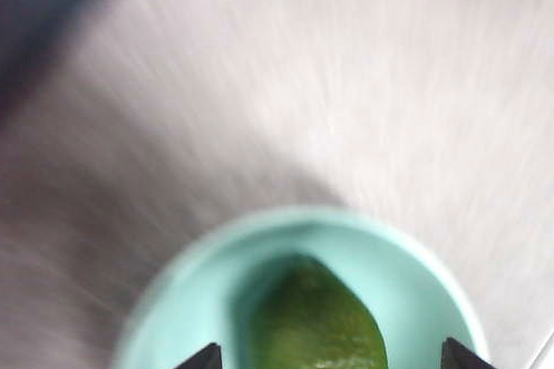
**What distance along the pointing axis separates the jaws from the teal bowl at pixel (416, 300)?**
Roughly 66 mm

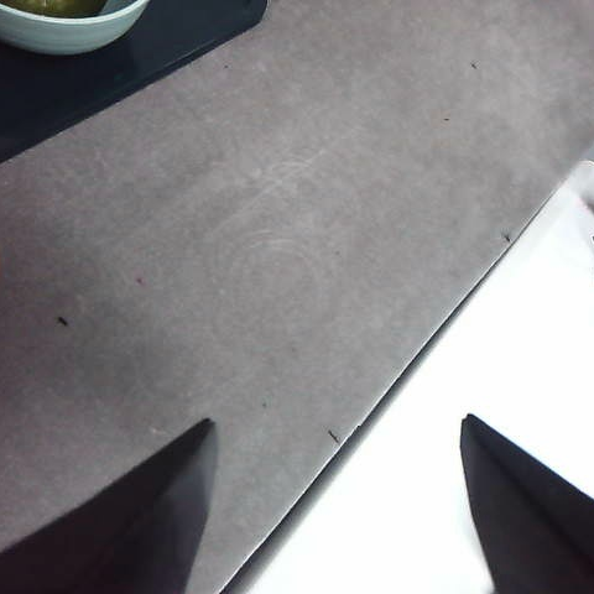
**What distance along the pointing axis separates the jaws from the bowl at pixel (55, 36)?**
Roughly 218 mm

